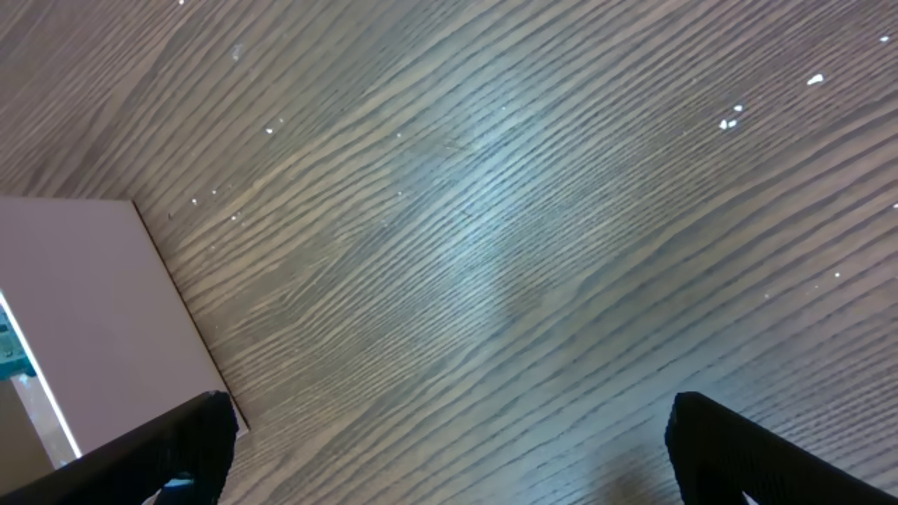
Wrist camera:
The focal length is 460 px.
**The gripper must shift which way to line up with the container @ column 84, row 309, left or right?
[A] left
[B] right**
[A]

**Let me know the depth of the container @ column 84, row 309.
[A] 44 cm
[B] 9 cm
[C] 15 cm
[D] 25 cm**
[D]

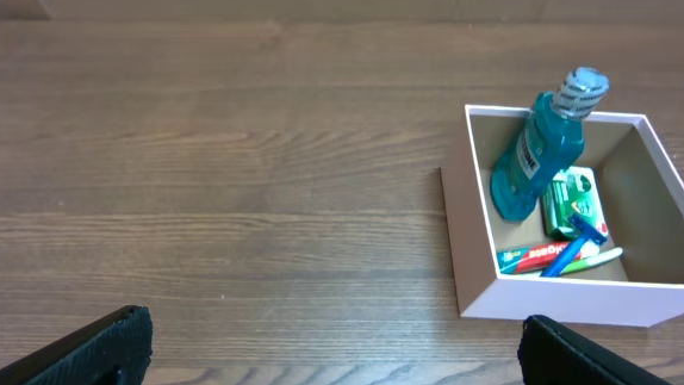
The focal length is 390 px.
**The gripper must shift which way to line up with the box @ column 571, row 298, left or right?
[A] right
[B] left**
[A]

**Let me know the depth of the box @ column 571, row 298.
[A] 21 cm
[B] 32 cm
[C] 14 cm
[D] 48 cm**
[B]

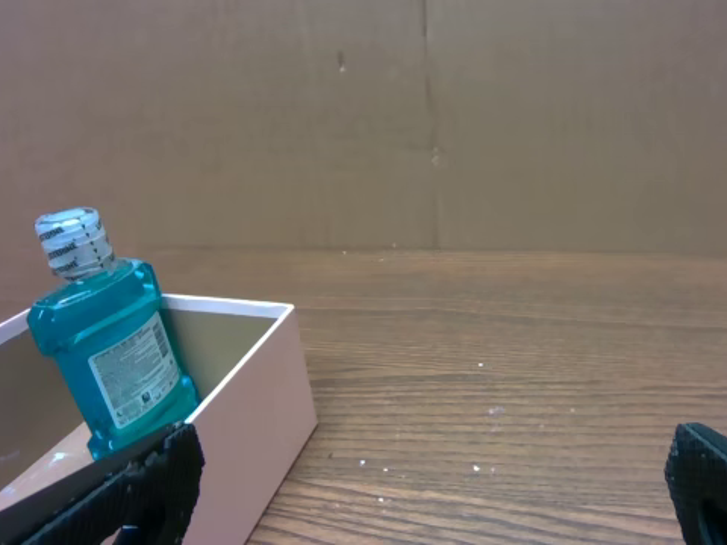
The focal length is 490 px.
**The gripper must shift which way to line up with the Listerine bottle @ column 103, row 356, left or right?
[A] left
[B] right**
[A]

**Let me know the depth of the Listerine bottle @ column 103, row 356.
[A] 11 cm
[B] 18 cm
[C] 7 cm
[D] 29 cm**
[D]

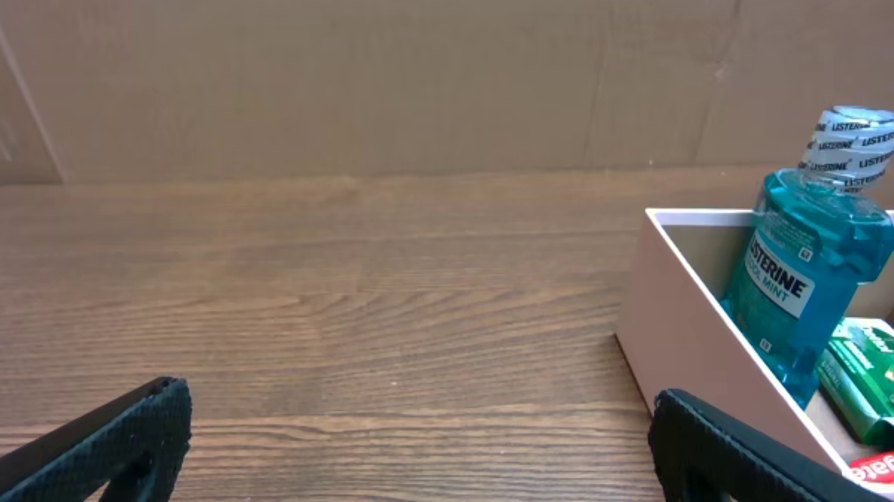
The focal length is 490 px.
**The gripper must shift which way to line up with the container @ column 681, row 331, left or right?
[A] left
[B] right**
[B]

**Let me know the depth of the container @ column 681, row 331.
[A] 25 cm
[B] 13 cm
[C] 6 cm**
[A]

